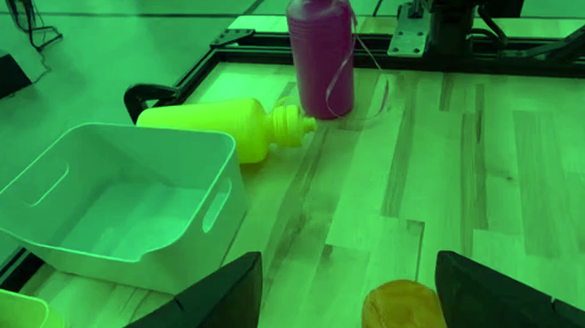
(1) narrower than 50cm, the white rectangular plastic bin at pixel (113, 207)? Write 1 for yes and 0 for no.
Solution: 1
